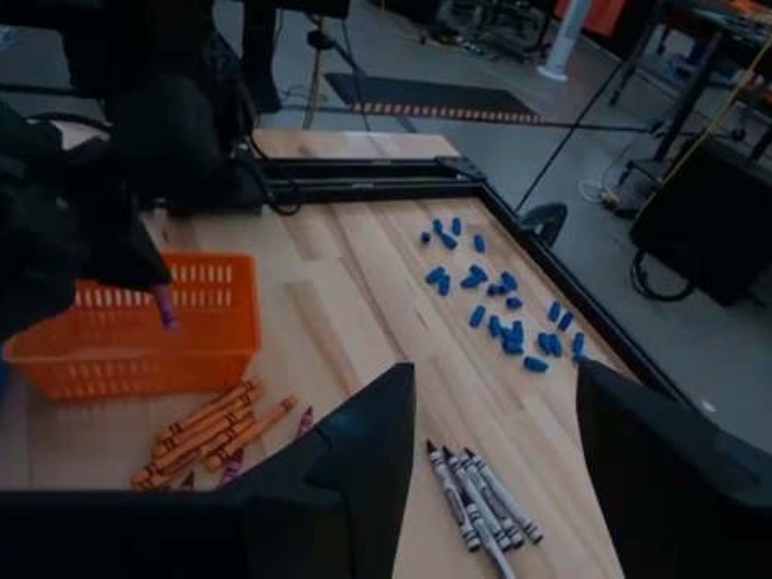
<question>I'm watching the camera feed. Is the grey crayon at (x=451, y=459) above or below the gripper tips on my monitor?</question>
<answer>Below.</answer>
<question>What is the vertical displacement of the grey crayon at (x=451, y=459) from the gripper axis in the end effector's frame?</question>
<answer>Down 21.5 cm.</answer>
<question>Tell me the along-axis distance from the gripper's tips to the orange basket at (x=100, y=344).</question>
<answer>Approx. 27.3 cm.</answer>
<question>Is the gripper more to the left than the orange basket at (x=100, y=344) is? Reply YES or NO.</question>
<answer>NO.</answer>
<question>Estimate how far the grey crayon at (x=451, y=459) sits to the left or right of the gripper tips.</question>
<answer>Left 0.8 cm.</answer>
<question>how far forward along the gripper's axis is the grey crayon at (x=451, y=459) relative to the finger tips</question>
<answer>Approx. 24.8 cm.</answer>
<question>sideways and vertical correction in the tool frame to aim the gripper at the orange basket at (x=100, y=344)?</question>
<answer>Left 28.4 cm; down 12.8 cm.</answer>
